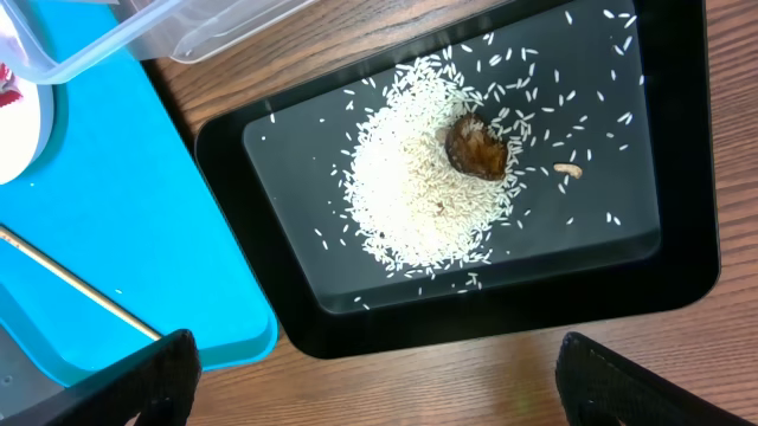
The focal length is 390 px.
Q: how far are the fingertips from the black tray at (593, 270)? The black tray at (593, 270) lies roughly 8.7in from the fingertips.
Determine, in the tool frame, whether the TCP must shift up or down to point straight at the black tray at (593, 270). In the end effector's frame, pointing straight at the black tray at (593, 270) requires the gripper to move down.
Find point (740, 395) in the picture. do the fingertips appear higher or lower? The fingertips are higher in the picture.
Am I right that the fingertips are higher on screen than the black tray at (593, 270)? No.
